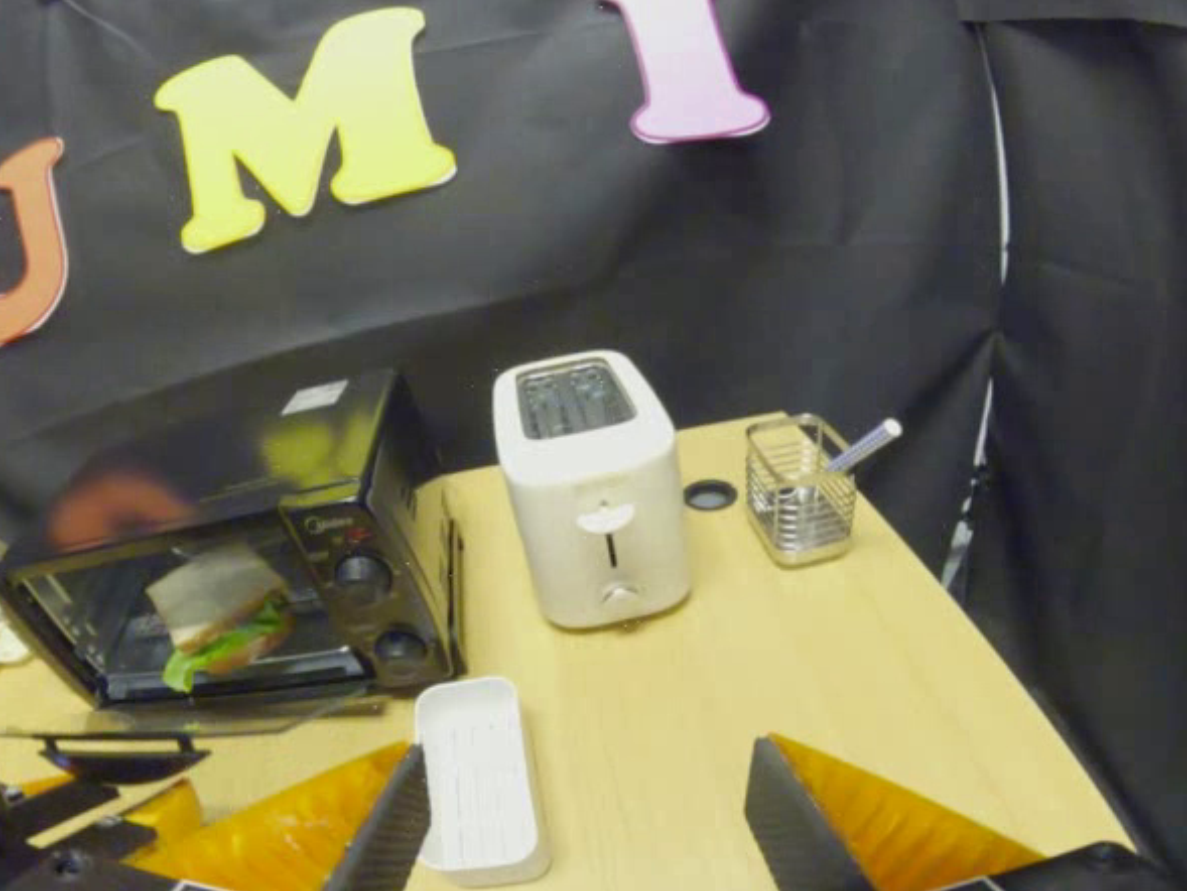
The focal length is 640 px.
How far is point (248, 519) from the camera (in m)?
0.356
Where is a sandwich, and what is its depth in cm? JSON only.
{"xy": [218, 595], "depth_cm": 46.2}
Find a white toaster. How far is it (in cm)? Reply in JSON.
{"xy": [585, 434], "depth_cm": 44.6}
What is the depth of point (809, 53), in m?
0.567
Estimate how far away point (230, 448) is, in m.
0.452
